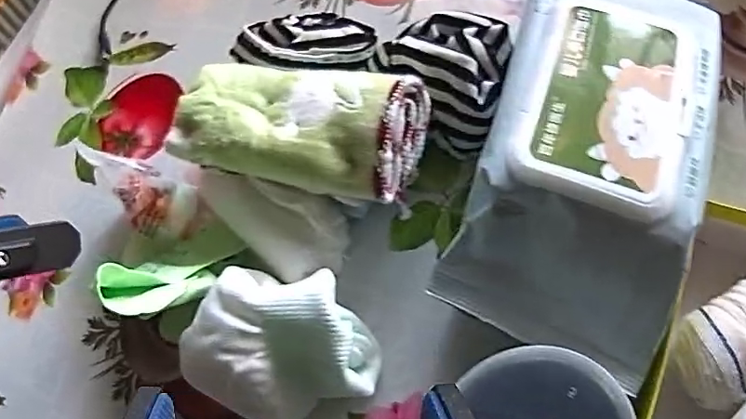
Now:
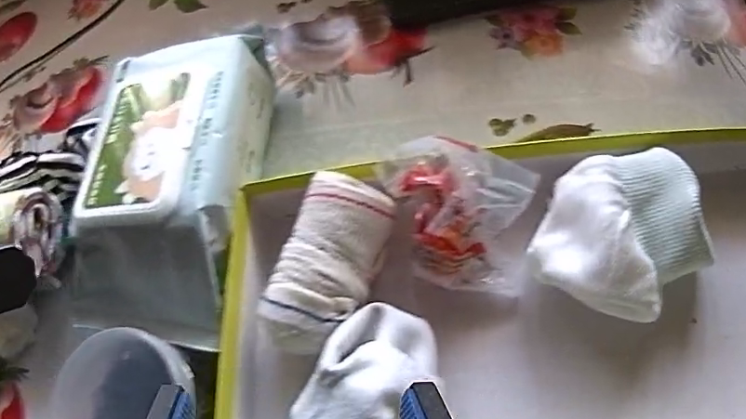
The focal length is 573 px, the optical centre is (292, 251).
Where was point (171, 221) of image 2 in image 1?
[659, 227]
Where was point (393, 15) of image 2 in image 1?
out of view
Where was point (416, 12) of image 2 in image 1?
out of view
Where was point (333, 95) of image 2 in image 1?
out of view
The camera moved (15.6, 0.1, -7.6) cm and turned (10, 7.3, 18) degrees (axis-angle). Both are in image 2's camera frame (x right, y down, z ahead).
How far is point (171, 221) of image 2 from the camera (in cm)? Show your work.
In image 1: (659, 227)
Lens distortion: too large to triangulate
Depth by eye ≈ 26.0 cm
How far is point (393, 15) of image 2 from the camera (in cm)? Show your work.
In image 1: out of view, so can't triangulate
Depth by eye ≈ 33.6 cm
